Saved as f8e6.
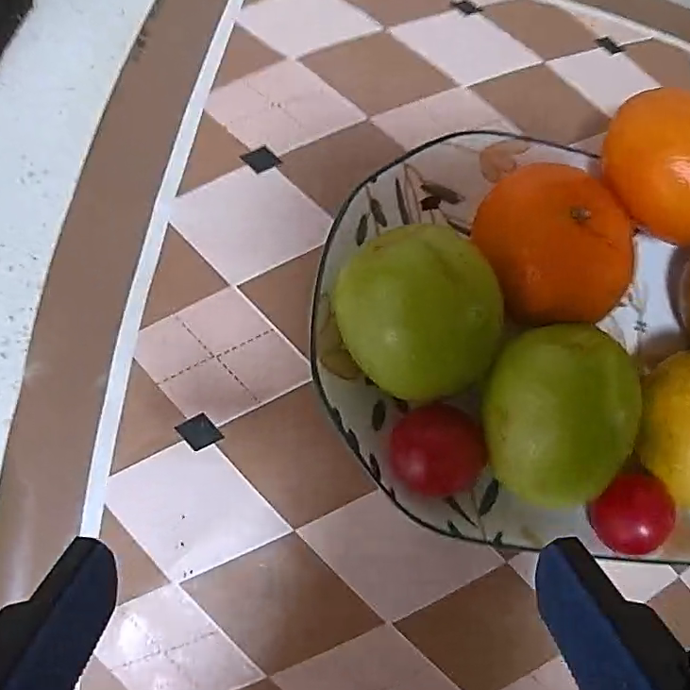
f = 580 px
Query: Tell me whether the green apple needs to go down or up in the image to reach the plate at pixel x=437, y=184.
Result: Up
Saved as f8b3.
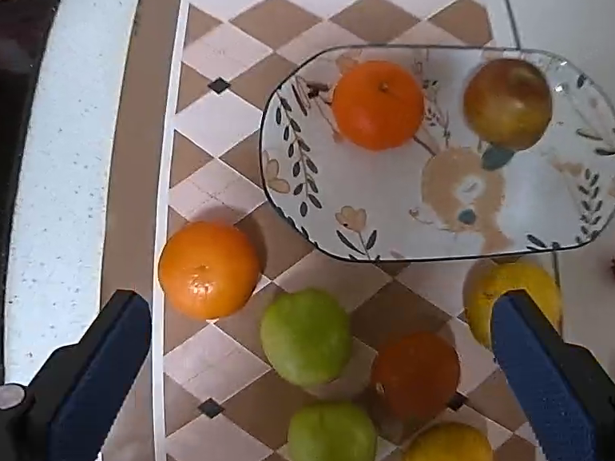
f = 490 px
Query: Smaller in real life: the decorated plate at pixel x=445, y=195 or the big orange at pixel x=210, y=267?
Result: The big orange
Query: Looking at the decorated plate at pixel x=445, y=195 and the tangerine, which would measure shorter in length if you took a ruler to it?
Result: The tangerine
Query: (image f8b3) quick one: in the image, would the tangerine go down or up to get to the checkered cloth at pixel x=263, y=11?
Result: Up
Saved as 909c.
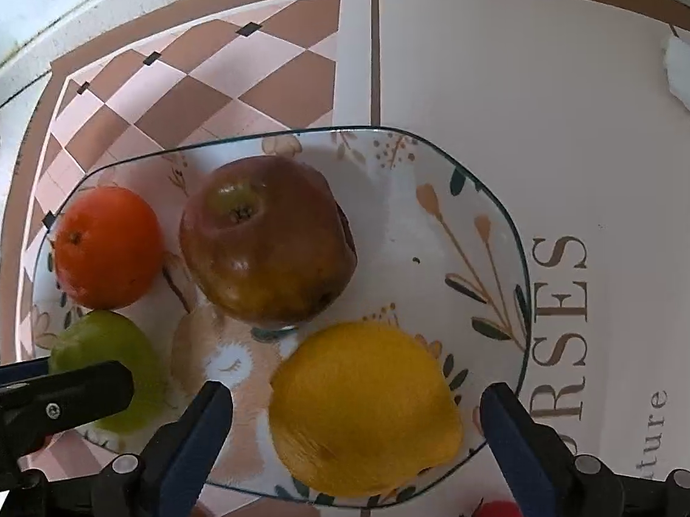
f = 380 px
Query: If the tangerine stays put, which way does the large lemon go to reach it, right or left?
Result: Left
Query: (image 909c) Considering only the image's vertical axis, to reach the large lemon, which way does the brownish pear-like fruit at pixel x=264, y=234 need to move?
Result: Down
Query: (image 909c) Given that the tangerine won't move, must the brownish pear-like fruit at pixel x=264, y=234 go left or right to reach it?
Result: Left
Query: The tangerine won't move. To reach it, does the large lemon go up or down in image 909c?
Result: Up
